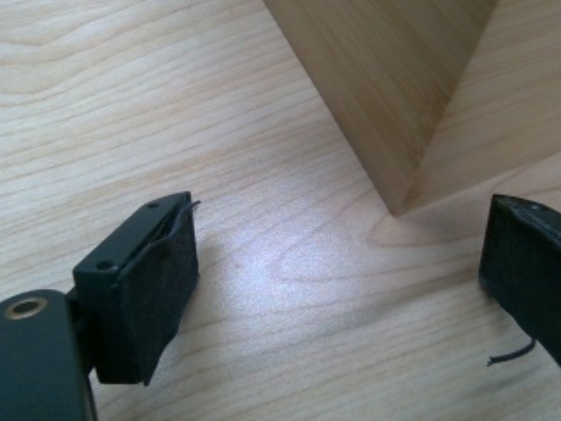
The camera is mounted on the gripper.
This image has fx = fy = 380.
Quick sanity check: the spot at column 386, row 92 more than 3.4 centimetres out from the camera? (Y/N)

Y

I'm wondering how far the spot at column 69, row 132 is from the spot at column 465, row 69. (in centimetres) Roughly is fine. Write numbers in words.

Twelve centimetres

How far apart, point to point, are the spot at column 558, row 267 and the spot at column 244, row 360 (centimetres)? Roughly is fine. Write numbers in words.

Seven centimetres

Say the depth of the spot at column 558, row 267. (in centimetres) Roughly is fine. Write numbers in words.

Seven centimetres

